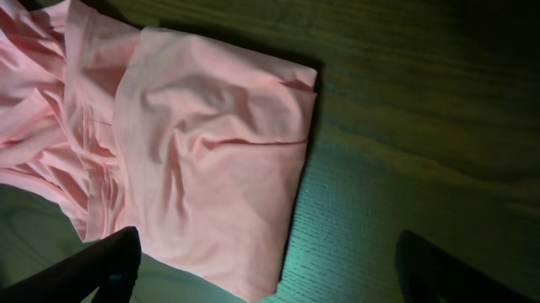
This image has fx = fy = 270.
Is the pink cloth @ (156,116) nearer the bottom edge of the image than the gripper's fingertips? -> No.
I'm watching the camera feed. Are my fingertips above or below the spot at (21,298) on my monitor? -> Above.
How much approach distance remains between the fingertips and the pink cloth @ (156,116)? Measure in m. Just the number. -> 0.141
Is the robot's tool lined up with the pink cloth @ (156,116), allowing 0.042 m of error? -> No.
